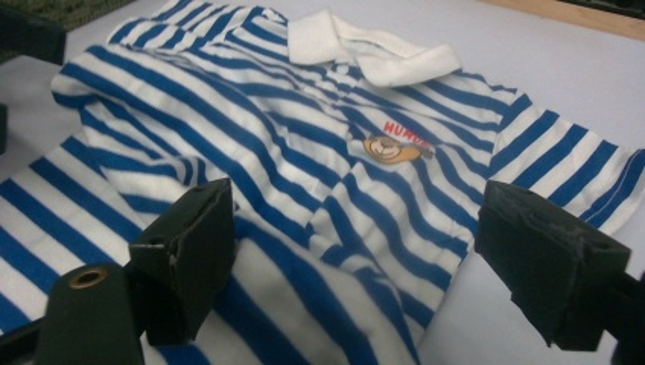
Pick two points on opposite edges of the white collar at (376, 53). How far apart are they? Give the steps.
Actual size: about 12.7 cm
Edges: (287, 29), (445, 73)
Size in pixels = sqrt((445 - 287)^2 + (73 - 29)^2) = 164 px
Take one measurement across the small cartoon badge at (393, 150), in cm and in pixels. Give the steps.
Actual size: about 3.9 cm
Edges: (365, 148), (433, 154)
Size in pixels = sqrt((433 - 365)^2 + (154 - 148)^2) = 68 px
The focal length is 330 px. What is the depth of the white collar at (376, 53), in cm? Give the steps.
Distance = focal length * actual size / size in pixels = 330 * 12.7 / 164 = 25.6 cm
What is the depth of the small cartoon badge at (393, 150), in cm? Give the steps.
Distance = focal length * actual size / size in pixels = 330 * 3.9 / 68 = 18.9 cm
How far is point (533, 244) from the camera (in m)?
0.07
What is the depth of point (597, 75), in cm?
25.4
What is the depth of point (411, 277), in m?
0.15
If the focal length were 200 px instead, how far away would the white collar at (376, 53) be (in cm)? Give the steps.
Distance = focal length * actual size / size in pixels = 200 * 12.7 / 164 = 15.5 cm
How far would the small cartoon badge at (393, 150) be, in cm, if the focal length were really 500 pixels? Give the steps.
Distance = focal length * actual size / size in pixels = 500 * 3.9 / 68 = 28.7 cm
